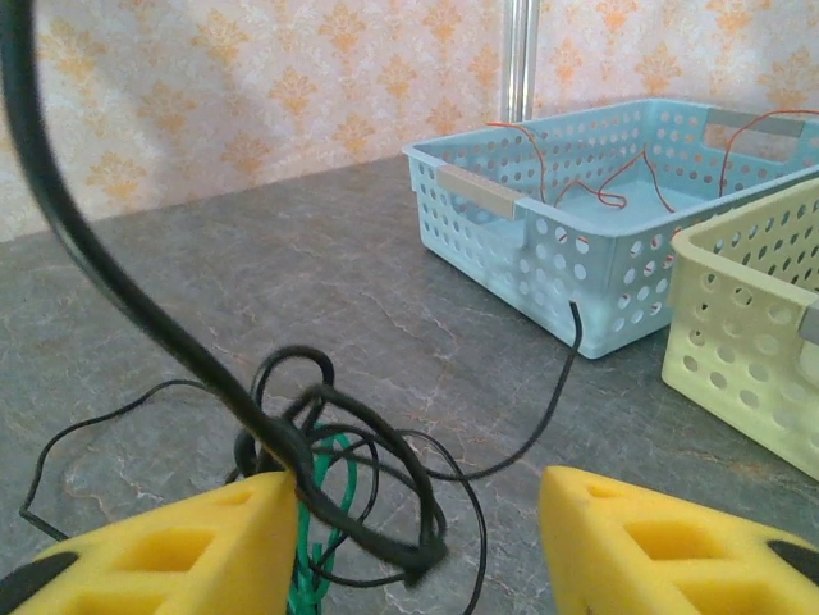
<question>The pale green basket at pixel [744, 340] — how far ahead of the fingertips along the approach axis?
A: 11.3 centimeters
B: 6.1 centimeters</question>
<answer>A</answer>
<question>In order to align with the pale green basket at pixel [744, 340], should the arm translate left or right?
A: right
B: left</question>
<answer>A</answer>
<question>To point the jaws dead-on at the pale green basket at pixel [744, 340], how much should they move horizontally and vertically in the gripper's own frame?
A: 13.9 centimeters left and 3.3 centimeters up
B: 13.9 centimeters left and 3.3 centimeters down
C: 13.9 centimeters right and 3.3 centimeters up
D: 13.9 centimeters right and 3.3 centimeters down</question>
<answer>D</answer>
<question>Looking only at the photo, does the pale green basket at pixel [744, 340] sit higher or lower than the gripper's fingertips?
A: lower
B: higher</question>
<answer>B</answer>
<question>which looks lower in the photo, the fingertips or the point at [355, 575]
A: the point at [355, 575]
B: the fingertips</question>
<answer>A</answer>
